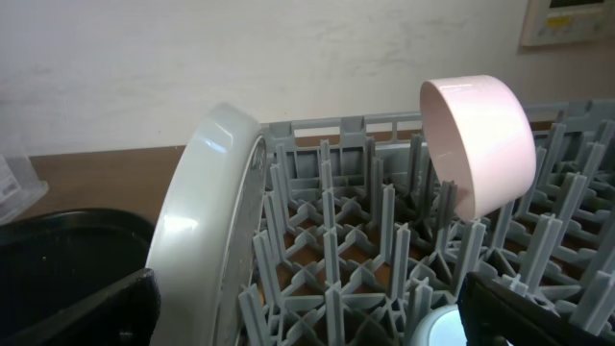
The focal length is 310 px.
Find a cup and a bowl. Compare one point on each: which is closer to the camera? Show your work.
Cup: at (437, 331), depth ≈ 15.2 cm
Bowl: at (480, 144), depth ≈ 20.6 cm
Comparison: 15.2 < 20.6
Closer to the camera: cup
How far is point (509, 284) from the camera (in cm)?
25.9
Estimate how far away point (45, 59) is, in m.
0.587
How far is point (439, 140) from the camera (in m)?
0.297
